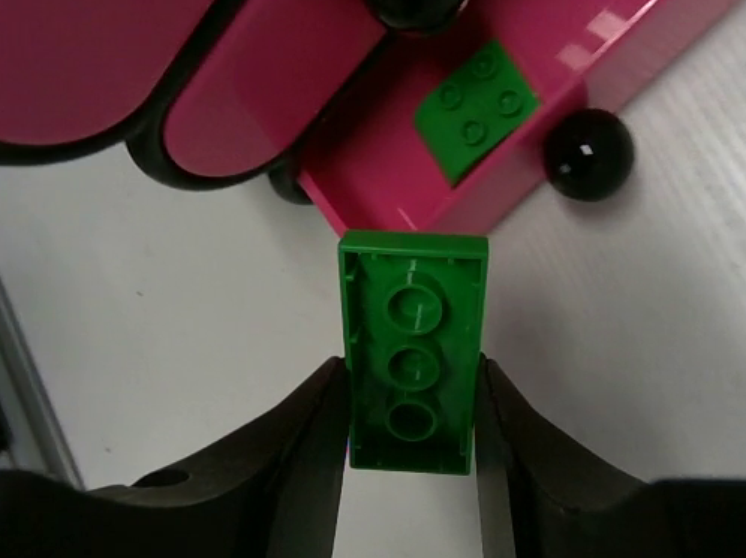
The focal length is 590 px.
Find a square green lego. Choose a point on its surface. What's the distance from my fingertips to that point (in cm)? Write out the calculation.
Where the fingertips would meet: at (414, 372), depth ≈ 14.9 cm
Square green lego: at (484, 102), depth ≈ 20.7 cm
Forward = object depth - fingertip depth = 20.7 - 14.9 = 5.8 cm
Right of the fingertips ≈ 2.2 cm
Down from the fingertips ≈ -8.9 cm
Distance = √(forward² + right² + down²) = √(5.8² + 2.2² + (-8.9)²) = 10.8 cm
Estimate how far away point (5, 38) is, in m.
0.114
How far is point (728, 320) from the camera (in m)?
0.209
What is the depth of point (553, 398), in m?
0.238
